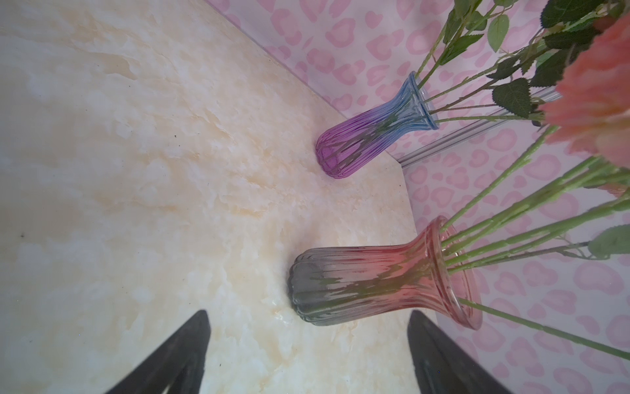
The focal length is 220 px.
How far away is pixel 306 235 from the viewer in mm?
387

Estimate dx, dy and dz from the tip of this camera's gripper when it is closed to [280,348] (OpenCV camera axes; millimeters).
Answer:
(-34, 135, 195)

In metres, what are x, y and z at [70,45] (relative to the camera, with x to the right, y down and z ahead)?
(-0.249, -0.150, 0.232)

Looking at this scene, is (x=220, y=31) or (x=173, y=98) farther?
(x=220, y=31)

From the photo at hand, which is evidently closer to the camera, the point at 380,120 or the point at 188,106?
the point at 188,106

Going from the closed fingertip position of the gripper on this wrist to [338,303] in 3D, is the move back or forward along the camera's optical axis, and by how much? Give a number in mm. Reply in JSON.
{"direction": "forward", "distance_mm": 181}

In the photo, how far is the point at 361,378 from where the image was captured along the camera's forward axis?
0.373m

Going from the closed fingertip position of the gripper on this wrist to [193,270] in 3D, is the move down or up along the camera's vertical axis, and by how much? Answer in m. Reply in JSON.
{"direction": "down", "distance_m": 0.026}

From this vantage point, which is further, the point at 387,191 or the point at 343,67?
the point at 387,191

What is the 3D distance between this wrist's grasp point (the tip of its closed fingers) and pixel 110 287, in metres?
0.203

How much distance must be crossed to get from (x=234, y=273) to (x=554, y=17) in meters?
0.378

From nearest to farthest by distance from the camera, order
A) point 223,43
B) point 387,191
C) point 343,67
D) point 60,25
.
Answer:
point 60,25 < point 223,43 < point 343,67 < point 387,191

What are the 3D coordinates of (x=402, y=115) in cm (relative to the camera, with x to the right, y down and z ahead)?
(16.2, -12.9, 37.5)

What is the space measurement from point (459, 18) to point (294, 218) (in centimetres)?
34.4

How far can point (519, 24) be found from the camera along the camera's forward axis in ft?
1.605

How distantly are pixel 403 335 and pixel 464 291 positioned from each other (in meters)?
0.348

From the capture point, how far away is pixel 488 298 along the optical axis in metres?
0.640

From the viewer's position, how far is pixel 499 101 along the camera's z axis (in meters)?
0.244

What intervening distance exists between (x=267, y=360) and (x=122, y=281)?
0.182 meters

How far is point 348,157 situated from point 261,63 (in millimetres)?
253

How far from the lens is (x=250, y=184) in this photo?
33.8 centimetres

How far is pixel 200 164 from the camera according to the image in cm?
29.2

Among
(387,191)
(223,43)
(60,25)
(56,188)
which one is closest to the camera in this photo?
(56,188)

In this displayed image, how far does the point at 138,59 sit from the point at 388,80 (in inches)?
21.65

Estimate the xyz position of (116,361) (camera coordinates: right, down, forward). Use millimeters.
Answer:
(-160, 129, 185)

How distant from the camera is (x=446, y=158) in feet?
2.670

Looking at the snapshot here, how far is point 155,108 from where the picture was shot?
27.3cm
